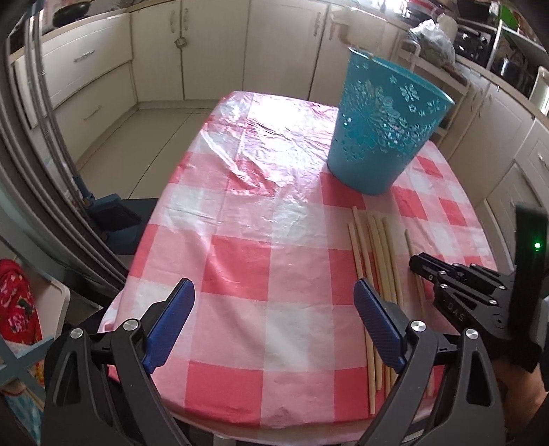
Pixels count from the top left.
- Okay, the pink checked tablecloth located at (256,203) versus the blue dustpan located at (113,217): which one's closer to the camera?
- The pink checked tablecloth is closer to the camera.
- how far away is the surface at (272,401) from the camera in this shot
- I'd estimate 11.7 cm.
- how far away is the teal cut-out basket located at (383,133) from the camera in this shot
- 18.5 cm from the camera.
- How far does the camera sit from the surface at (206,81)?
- It's 100.5 cm away.
